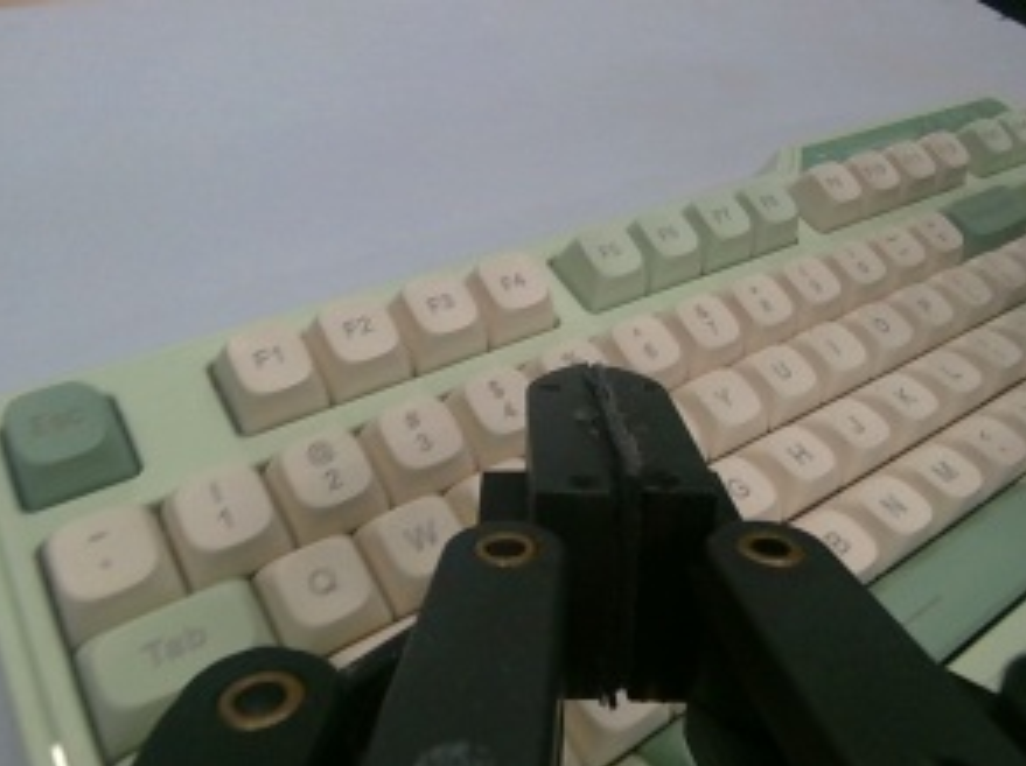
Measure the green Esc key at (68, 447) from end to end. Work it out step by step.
True span ≈ 1.9 cm
Edge pixels: (49, 390), (83, 493)
Apparent span = sqrt((83 - 49)^2 + (493 - 390)^2) = 108 px
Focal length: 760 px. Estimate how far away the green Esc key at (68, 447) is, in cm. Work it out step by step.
Distance from the camera = focal length * true span / apparent span = 760 * 1.9 / 108 = 13.4 cm
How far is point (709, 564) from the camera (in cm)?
7.2
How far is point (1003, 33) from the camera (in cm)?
44.5
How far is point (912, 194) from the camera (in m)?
0.235
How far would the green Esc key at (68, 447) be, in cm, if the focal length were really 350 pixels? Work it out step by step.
Distance from the camera = focal length * true span / apparent span = 350 * 1.9 / 108 = 6.2 cm
